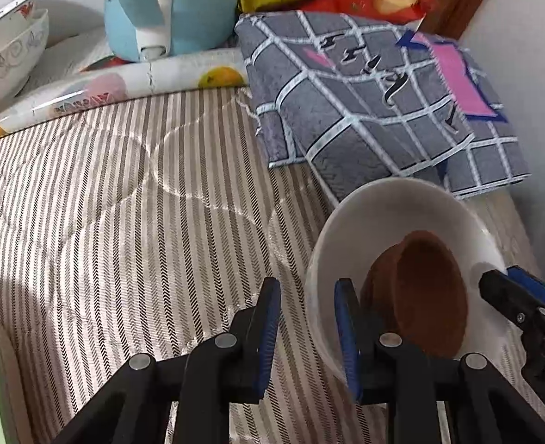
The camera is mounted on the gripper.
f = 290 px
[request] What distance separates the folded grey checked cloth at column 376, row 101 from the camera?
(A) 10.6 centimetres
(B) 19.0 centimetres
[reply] B
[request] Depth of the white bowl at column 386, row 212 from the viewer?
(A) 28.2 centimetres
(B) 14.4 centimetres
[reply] B
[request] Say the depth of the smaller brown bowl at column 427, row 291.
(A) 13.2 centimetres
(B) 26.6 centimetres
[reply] A
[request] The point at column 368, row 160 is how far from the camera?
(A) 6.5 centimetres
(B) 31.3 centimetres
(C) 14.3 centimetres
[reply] C
